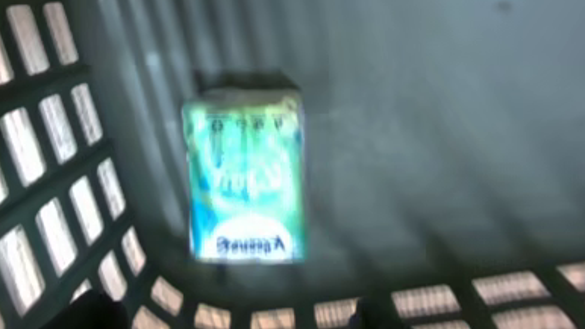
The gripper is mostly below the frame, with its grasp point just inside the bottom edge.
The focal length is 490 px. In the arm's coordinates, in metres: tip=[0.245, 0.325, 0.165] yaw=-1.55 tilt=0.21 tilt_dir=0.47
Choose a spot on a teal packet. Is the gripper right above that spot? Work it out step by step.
Teal packet: pixel (243, 123)
Spot straight below the gripper: (258, 154)
Error right in the picture ~ -0.006 m
Error up in the picture ~ 0.013 m
Picture right, in the arm's axes = (cos(yaw), sin(yaw)) = (cos(-1.55), sin(-1.55)) = (0.021, -1.000)
Picture up, in the arm's axes = (-sin(yaw), cos(yaw)) = (1.000, 0.021)
Move = error right * picture right + error up * picture up = -0.006 * (0.021, -1.000) + 0.013 * (1.000, 0.021) = (0.013, 0.006) m
Goal = tip + move = (0.245, 0.325) + (0.013, 0.006) = (0.258, 0.331) m
Length of the move = sqrt(0.013**2 + 0.006**2) = 0.014 m
Lined up (within 0.02 m)? 0.014 < 0.02, so yes
